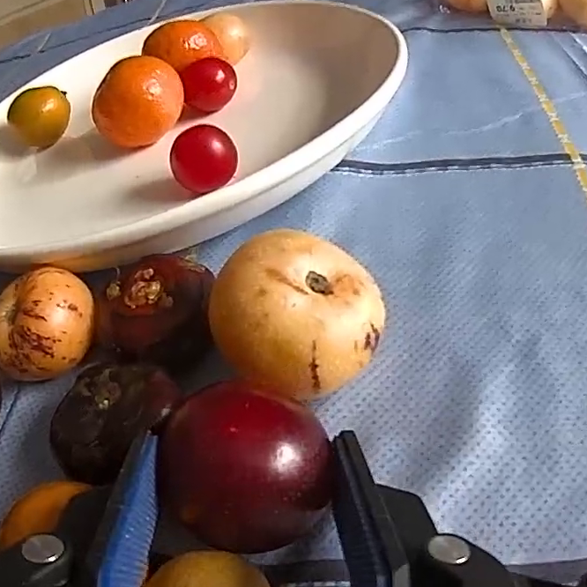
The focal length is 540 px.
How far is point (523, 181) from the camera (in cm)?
19.1
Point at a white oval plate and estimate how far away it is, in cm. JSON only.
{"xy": [164, 241], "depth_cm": 17.4}
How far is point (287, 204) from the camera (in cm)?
21.3
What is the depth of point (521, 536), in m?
0.11
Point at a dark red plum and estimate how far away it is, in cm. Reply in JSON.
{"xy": [248, 470], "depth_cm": 10.9}
